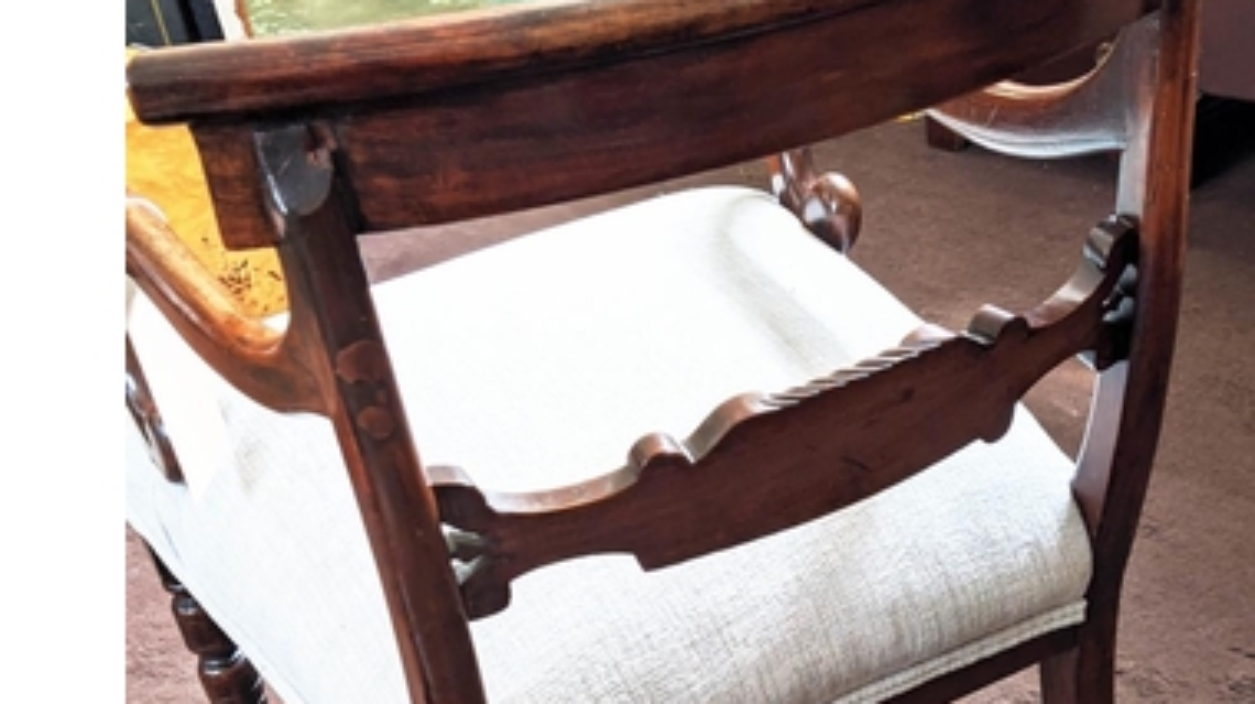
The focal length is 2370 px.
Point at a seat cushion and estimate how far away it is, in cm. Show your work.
Pixel: (612, 626)
Edge pixels: (137, 527), (1075, 513)
Apparent size = √((1075 − 137)² + (527 − 513)²) = 938 px
True size ≈ 54.0 cm
Distance = focal length × true size ÷ apparent size = 2370 × 54.0 ÷ 938 = 136.4 cm
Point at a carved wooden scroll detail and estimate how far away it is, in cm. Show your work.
Pixel: (797, 444)
Edge pixels: (460, 576), (1127, 312)
Apparent size = √((1127 − 460)² + (576 − 312)²) = 717 px
True size ≈ 35.5 cm
Distance = focal length × true size ÷ apparent size = 2370 × 35.5 ÷ 717 = 117.3 cm
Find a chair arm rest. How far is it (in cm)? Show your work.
Pixel: (213, 315)
Edge pixels: (127, 196), (305, 408)
Apparent size = √((305 − 127)² + (408 − 196)²) = 277 px
True size ≈ 14.0 cm
Distance = focal length × true size ÷ apparent size = 2370 × 14.0 ÷ 277 = 119.8 cm
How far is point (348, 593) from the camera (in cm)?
134.0
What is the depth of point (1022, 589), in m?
1.355
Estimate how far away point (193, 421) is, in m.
1.450
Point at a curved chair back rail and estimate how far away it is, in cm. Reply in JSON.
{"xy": [695, 51], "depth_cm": 102.7}
